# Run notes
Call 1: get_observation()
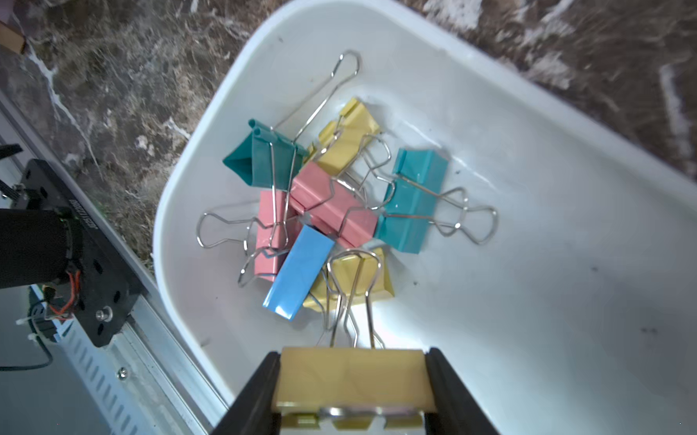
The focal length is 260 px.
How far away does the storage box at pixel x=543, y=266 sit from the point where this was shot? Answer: around 13.2 centimetres
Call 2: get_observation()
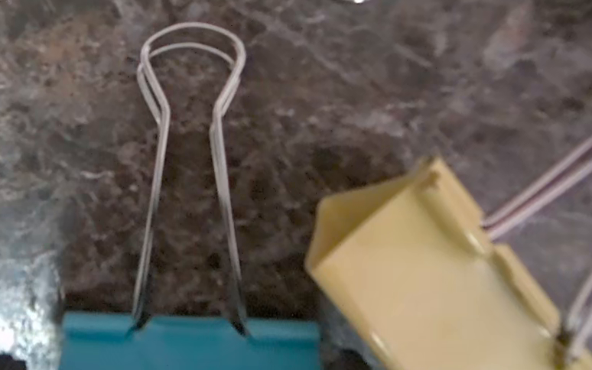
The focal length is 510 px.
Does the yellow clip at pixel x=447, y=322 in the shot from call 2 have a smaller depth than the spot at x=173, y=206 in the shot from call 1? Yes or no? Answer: yes
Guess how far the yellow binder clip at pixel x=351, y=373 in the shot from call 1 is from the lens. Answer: around 7.6 centimetres
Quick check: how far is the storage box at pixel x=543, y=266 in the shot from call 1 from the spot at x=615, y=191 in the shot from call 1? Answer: around 5.8 centimetres
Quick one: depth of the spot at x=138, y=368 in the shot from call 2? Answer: around 10.0 centimetres
